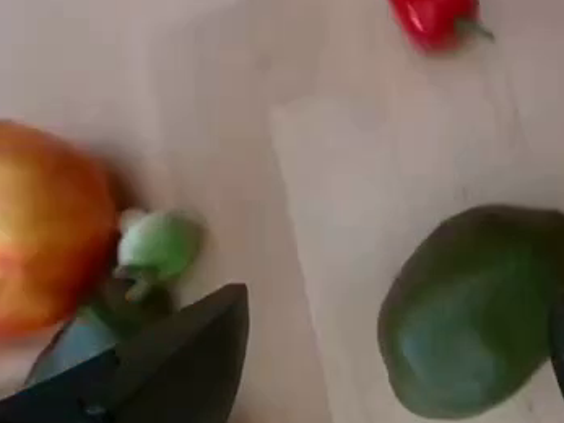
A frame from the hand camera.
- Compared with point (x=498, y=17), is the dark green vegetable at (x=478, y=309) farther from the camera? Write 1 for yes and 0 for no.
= 0
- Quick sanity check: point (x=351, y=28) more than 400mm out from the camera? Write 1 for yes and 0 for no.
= 0
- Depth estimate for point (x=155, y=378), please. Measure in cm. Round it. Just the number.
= 7
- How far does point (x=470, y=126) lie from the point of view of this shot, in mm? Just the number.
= 190
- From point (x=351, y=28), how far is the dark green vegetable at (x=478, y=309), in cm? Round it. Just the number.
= 12
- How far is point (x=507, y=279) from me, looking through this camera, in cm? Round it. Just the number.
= 14
